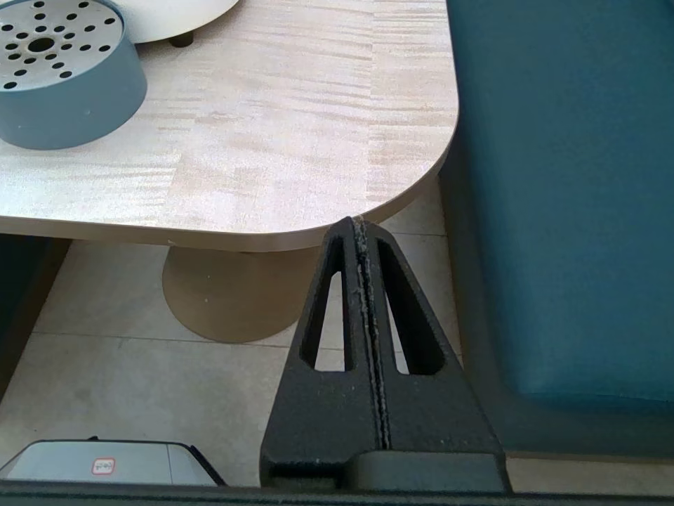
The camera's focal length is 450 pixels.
<question>The spot at pixel x=222, y=145: less than 10 centimetres from camera?</question>
<answer>No</answer>
<question>Find how much deeper the spot at pixel x=126, y=296 is than the spot at pixel x=180, y=81 in this image. Measure in centimeters.</question>
<answer>Roughly 67.8 centimetres</answer>
<question>How much further away from here is the spot at pixel x=234, y=479 than the spot at pixel x=208, y=185 (centimeters)?</question>
<answer>Roughly 54.8 centimetres</answer>
<question>Range to the spot at pixel x=331, y=45 (centimeters)?</question>
<answer>Roughly 37.9 centimetres</answer>
<question>How far would I have to move to get from the spot at pixel x=327, y=117 to the spot at pixel x=126, y=296 in a straight line (centimeters)?</question>
<answer>Roughly 88.3 centimetres</answer>
